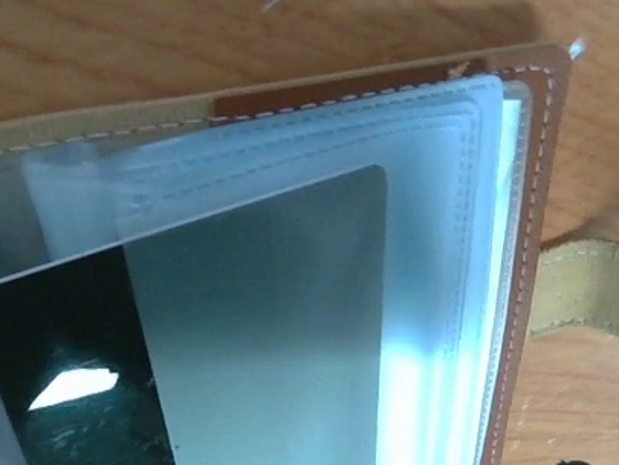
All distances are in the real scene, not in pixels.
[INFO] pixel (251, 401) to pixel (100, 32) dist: 5 centimetres
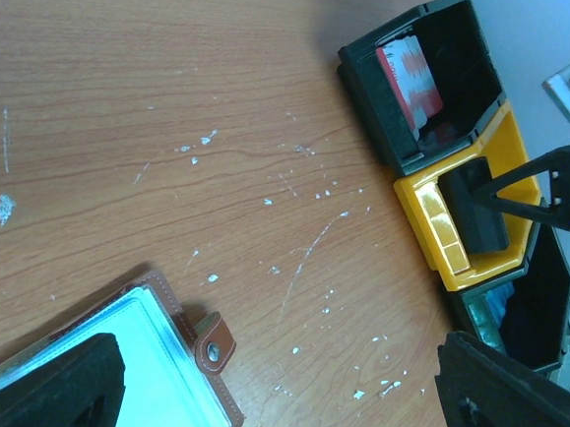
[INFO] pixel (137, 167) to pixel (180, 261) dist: 6 centimetres
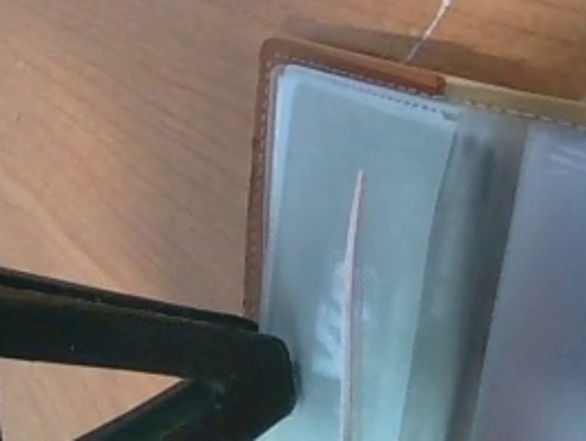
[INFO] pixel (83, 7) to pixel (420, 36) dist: 17 centimetres
